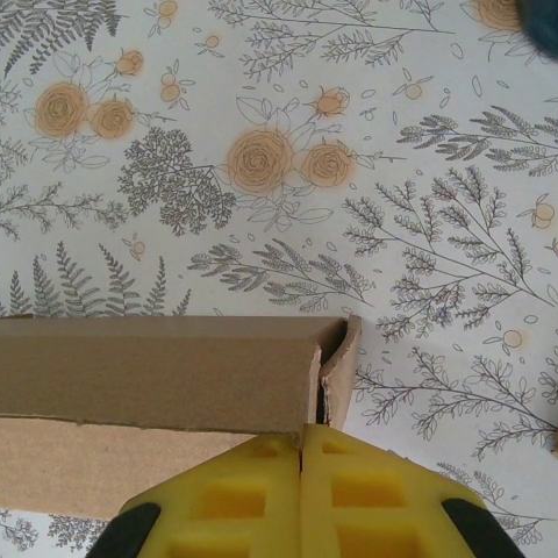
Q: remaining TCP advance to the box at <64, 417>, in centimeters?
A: 0.9
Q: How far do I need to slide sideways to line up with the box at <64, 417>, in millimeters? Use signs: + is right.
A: -53
